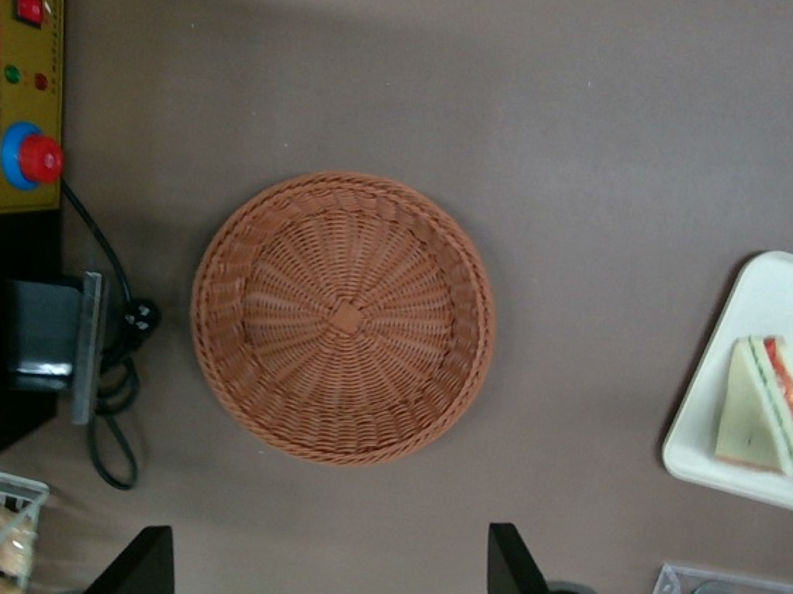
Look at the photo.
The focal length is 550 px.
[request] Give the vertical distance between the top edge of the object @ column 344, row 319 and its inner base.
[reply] 0.04 m.
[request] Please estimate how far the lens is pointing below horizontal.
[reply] 78 degrees.
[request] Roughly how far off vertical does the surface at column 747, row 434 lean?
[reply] 75 degrees.
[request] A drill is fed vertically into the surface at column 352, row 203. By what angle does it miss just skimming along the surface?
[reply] 48 degrees.
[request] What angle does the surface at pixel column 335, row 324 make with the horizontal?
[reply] 1 degree.
